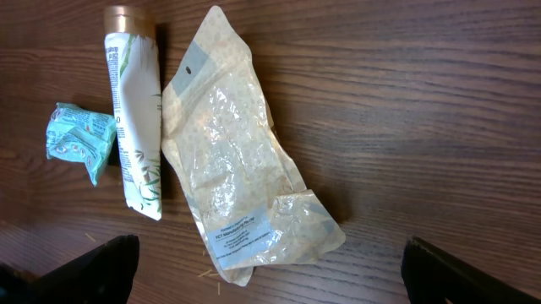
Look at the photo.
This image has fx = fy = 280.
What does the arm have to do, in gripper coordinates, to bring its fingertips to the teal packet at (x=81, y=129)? Left: 8.8 in; down: 1.6 in; forward: 9.1 in
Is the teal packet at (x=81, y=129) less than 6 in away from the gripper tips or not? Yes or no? No
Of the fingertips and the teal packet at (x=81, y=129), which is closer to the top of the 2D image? The teal packet at (x=81, y=129)
